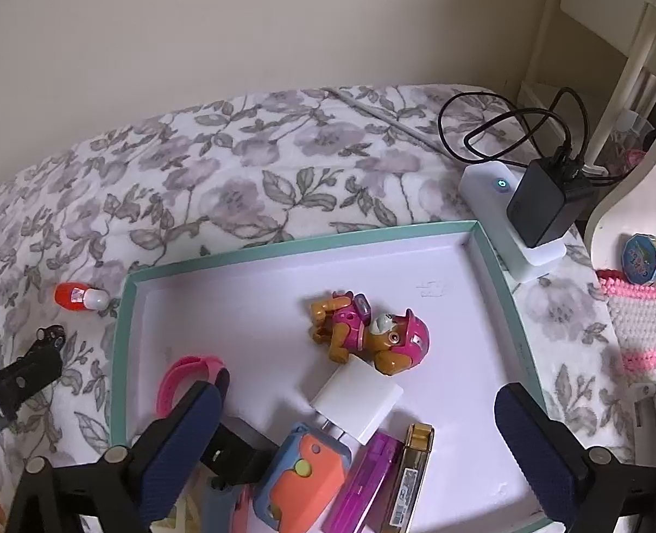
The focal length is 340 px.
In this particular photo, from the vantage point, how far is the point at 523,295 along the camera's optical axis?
0.239 m

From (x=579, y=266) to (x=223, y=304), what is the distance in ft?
1.044

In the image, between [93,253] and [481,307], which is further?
[93,253]

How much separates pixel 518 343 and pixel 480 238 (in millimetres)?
87

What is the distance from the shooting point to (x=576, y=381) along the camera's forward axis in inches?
7.70

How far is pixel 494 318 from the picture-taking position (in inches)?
8.90

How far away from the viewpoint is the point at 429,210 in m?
0.288

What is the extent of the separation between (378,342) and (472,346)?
78mm

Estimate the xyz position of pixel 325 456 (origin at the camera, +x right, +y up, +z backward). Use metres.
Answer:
(-0.003, -0.101, -0.158)

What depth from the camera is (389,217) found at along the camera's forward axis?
28.8 centimetres

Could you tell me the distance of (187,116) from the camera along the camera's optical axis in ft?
1.360

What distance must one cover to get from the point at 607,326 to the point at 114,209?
523 mm

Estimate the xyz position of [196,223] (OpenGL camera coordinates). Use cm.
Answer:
(-12.4, 4.1, -29.7)

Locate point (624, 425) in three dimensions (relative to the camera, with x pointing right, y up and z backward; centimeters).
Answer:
(24.0, -12.8, -16.7)

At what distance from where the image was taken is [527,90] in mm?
408

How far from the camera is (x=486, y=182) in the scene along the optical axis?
0.883 feet

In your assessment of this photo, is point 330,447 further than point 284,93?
No

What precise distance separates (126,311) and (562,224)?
1.138 ft

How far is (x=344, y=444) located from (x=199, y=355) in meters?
0.124

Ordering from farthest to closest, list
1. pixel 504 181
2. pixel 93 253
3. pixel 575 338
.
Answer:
pixel 93 253 > pixel 504 181 > pixel 575 338

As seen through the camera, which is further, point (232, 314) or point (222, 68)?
point (222, 68)

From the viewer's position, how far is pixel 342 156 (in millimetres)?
334

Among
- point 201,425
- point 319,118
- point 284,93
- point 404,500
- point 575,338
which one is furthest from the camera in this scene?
point 284,93
